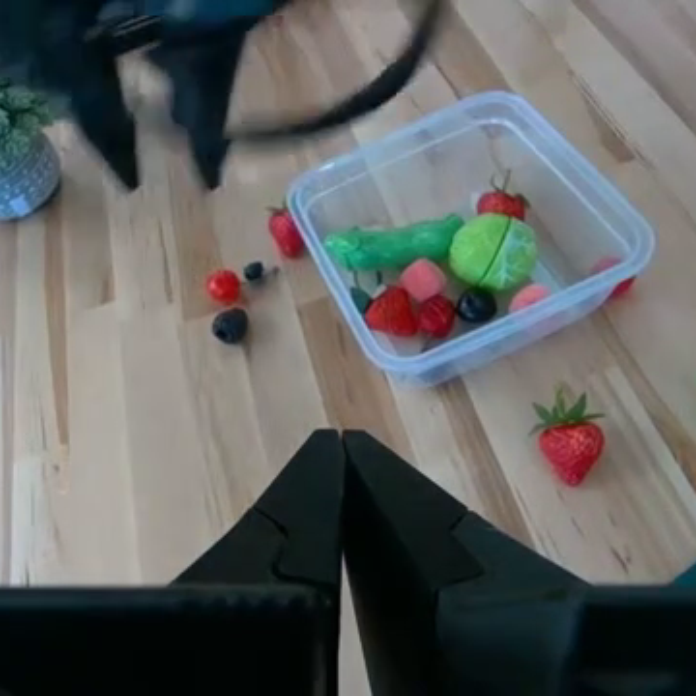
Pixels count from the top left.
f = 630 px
(1) Tracing a straight line with your finger from the strawberry @ <569, 441> toward the dark berry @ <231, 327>, do you move right or left?
A: left
B: right
Solution: A: left
(2) To decrease the gap between the dark berry and the strawberry @ <569, 441> by moving only the dark berry, do I sweep it left or right in the image?
A: right
B: left
Solution: A: right
